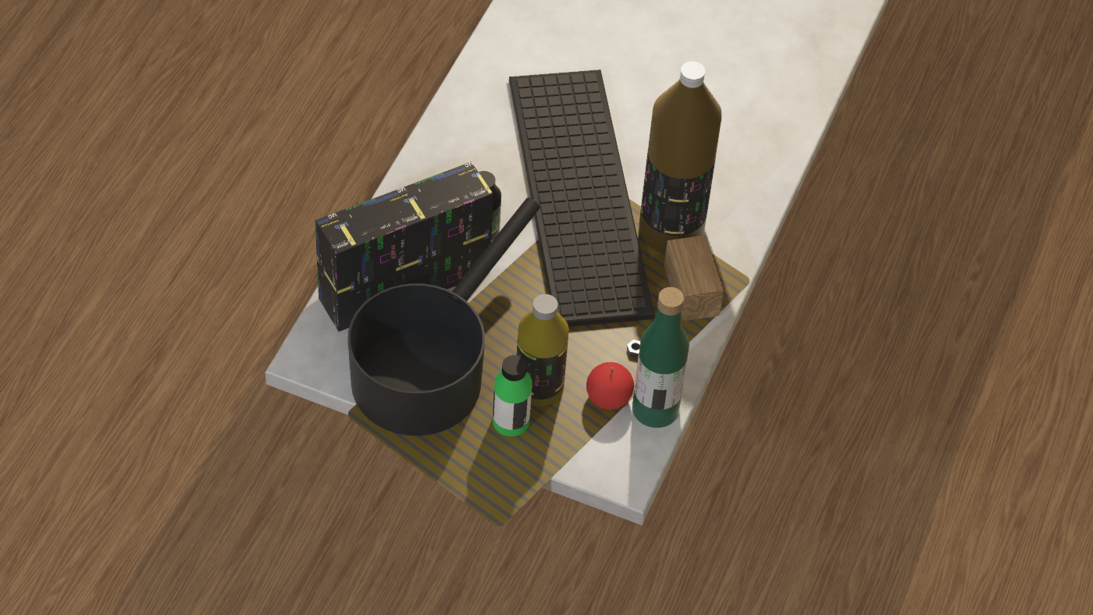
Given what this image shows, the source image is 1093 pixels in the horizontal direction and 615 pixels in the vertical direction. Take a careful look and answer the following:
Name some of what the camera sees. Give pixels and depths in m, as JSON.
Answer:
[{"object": "nut", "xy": [632, 345], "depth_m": 3.178}]

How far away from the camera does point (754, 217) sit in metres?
3.326

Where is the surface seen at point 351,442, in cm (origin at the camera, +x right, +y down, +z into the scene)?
(-31.4, 21.7, 398.3)

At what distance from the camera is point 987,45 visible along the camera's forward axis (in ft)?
15.048

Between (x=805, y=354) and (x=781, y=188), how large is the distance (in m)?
0.817

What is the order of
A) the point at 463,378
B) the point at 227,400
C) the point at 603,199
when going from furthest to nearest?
the point at 227,400, the point at 603,199, the point at 463,378

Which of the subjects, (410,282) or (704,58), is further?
(704,58)

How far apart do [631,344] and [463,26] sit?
4.976ft

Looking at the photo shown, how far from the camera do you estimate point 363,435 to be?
399.2cm

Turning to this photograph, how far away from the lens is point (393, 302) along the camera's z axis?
312.5cm

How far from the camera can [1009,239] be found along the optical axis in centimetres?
430.5

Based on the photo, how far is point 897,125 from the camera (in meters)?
4.455

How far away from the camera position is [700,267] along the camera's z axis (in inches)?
125.88

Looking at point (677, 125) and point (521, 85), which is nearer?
point (677, 125)

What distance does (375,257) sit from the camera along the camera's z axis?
3.097 m

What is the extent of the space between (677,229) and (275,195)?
123.6cm

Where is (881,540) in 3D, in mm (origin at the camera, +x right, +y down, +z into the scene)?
(531, 369, 3915)

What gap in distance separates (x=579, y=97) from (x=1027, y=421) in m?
1.098
